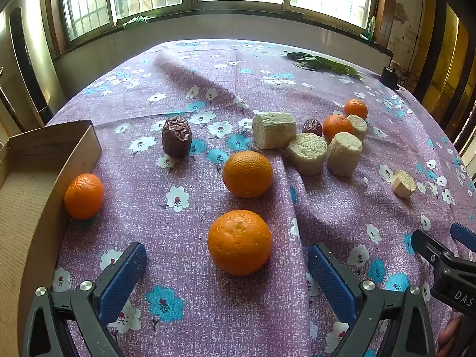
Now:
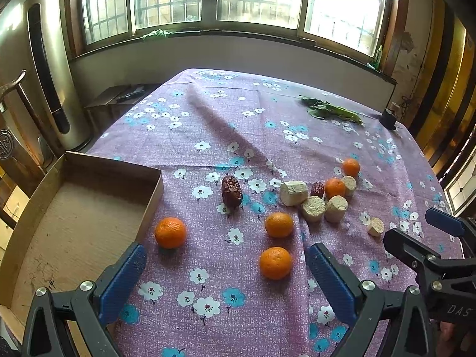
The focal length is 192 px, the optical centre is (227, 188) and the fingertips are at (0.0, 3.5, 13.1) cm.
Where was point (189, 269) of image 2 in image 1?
[101, 251]
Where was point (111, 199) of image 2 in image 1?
[45, 176]
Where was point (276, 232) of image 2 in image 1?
[241, 185]
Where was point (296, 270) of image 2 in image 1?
[282, 257]
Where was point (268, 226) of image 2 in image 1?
[227, 177]
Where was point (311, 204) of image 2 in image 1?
[303, 142]
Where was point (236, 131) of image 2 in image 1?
[197, 74]
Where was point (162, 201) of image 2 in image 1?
[96, 163]
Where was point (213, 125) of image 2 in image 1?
[173, 76]
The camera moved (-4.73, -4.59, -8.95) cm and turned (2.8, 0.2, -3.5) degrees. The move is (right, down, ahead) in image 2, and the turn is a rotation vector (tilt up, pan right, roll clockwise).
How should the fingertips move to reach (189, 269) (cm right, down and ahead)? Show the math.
Match in image 1: (101, 251)
Lens distortion: too large to triangulate
Depth by eye ≈ 19.3 cm
Right of the camera ≈ -4.2 cm
Down from the camera ≈ 8.9 cm
From the fingertips = (right, down, depth) - fingertips = (-4.2, 8.9, 19.3) - (0.0, 3.5, 13.1) = (-4.2, 5.4, 6.2) cm
Between the fingers? no
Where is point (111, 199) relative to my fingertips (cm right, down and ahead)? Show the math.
Match in image 1: (45, 176)
Lens distortion: too large to triangulate
Depth by eye ≈ 23.7 cm
Right of the camera ≈ -16.7 cm
Down from the camera ≈ 1.6 cm
From the fingertips = (right, down, depth) - fingertips = (-16.7, 1.6, 23.7) - (0.0, 3.5, 13.1) = (-16.7, -1.9, 10.6) cm
Between the fingers? no
